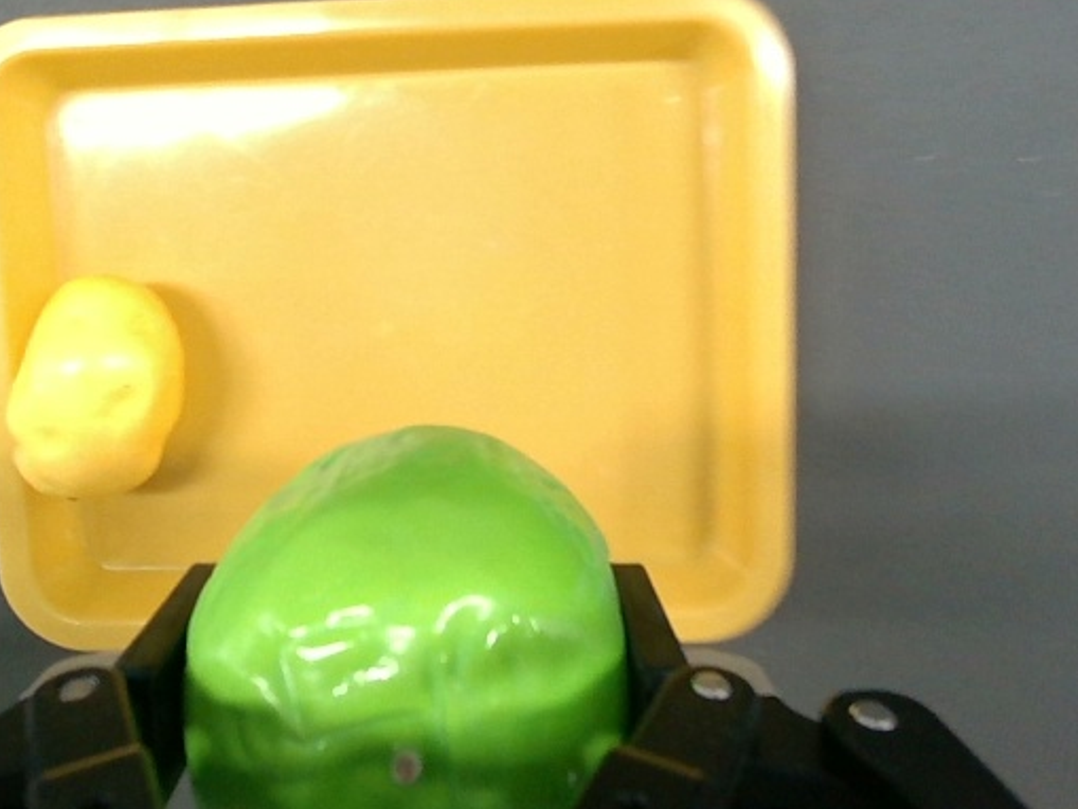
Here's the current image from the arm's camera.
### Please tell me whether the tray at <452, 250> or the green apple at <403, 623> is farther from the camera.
The tray

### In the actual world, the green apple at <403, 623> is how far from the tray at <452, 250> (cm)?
24.7cm

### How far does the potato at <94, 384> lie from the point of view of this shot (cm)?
29.5cm

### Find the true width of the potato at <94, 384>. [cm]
6.0cm

